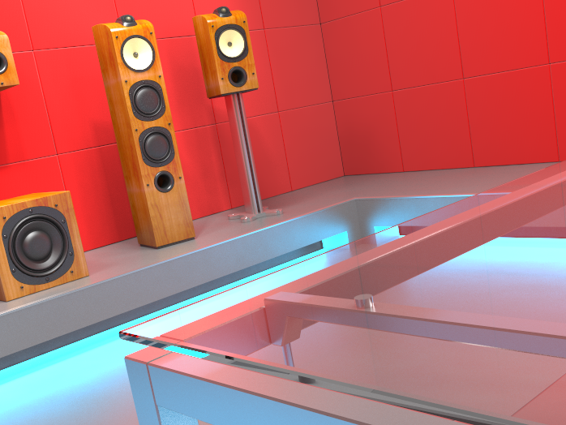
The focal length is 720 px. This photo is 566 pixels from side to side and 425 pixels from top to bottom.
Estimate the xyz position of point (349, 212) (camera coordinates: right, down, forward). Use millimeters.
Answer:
(342, 3, 3752)

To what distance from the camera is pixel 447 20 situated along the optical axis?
4080mm

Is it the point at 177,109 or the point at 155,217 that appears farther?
the point at 177,109

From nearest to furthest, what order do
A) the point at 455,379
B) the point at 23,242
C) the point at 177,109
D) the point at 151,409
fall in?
the point at 455,379 → the point at 151,409 → the point at 23,242 → the point at 177,109

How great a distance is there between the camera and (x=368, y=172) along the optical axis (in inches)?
186

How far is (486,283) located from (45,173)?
334cm

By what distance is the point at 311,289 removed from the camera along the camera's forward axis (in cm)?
41

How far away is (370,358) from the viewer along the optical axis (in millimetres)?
292

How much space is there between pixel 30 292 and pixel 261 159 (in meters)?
1.94

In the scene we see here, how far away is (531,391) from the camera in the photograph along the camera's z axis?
0.24m

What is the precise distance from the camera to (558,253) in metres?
0.40

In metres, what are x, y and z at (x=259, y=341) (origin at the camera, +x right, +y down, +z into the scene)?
(-0.01, 0.06, 0.34)

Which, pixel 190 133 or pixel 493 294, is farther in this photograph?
pixel 190 133

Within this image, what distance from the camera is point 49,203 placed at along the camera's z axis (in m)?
2.83

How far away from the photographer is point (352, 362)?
0.29m

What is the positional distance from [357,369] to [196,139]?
3849mm

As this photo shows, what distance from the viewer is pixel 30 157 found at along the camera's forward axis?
11.2ft

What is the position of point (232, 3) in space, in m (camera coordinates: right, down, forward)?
(-0.30, -1.21, 4.25)

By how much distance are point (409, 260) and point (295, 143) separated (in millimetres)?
4171

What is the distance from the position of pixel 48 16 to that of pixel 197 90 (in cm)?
92

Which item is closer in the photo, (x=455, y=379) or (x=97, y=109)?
(x=455, y=379)

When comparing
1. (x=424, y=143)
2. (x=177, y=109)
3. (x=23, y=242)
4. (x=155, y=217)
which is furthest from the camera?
(x=424, y=143)

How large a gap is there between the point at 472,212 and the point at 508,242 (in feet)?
0.38
